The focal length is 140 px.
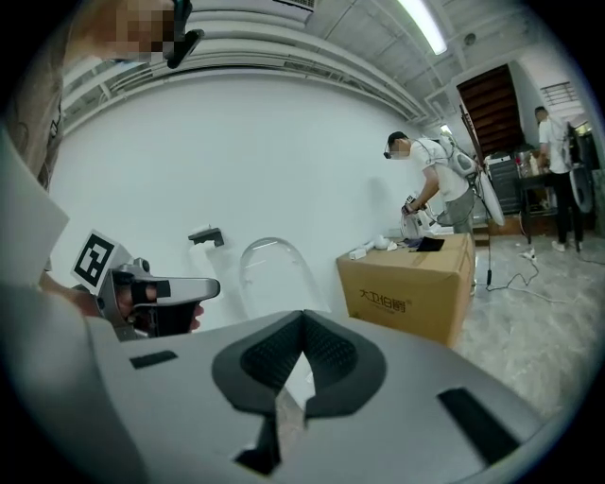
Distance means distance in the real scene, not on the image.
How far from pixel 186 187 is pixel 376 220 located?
5.202 feet

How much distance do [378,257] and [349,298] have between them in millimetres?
434

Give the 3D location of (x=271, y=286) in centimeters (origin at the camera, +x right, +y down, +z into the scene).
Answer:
(-14.1, 22.7, 67.1)

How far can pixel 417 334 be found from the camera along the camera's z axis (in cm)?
56.0

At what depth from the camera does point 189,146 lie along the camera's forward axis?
0.70 meters

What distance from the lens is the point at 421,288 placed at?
1.691 feet

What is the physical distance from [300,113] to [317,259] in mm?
1291

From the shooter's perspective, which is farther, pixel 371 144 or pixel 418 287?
pixel 371 144

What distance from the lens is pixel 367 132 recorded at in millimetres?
1397

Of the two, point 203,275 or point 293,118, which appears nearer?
point 203,275

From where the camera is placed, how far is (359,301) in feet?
3.12

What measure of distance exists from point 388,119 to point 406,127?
76.4cm

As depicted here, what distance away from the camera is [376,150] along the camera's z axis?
143.0 centimetres

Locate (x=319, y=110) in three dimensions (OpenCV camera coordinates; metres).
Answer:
(0.195, -1.313, 1.132)

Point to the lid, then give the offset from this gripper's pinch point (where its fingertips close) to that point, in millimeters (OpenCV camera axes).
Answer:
(274,274), offset (-122, 117, 586)

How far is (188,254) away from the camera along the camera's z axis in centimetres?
70.4

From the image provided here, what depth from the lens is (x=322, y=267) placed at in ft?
3.44

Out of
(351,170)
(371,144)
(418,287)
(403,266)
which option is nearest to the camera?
(418,287)
